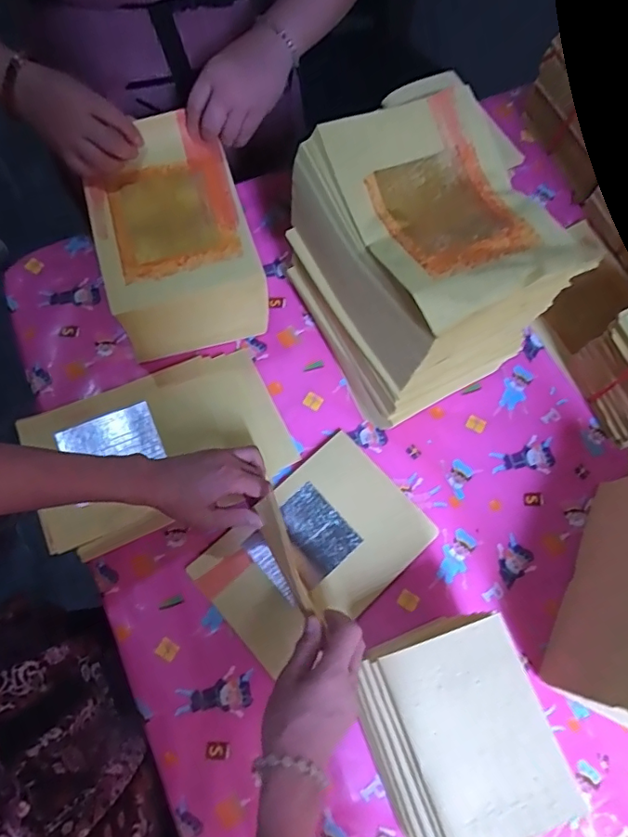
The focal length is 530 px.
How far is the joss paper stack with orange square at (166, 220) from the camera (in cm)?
62.0
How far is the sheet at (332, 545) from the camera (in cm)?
57.5
